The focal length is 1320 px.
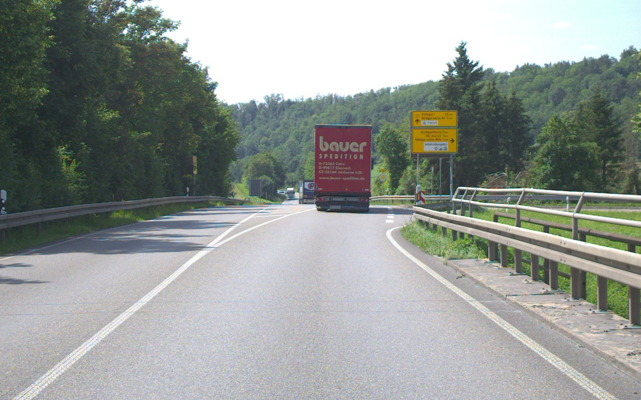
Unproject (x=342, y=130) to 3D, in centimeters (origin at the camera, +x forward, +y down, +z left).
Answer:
(5826, -304, -95)

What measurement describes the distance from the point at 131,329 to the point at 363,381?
3852 millimetres

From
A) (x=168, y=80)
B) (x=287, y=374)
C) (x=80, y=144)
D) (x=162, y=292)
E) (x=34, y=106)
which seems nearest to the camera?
(x=287, y=374)

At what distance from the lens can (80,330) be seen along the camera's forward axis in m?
13.1

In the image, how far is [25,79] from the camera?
104ft

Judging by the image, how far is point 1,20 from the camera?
30237 millimetres

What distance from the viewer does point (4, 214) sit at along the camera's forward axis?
32.9m

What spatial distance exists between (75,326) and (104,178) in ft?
135

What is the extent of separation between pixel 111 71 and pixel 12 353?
3381 cm

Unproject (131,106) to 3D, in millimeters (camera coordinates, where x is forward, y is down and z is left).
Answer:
(59442, -4189, 8528)

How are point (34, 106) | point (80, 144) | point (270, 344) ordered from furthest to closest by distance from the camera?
point (80, 144) → point (34, 106) → point (270, 344)

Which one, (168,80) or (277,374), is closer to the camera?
(277,374)

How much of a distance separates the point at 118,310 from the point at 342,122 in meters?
43.7

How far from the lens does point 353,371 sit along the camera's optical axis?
10.4 metres

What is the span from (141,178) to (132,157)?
1166mm

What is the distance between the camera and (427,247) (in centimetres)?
2832

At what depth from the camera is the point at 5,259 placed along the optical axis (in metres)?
25.3

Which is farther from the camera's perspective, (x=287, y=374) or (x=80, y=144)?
(x=80, y=144)

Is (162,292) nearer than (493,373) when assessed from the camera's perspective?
No

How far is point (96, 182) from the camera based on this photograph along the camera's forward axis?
54.0 meters

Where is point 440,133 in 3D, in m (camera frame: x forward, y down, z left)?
(78.76, -3.96, -7.19)

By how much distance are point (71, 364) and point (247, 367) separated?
1441mm

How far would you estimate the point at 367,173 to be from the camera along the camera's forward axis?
191 ft
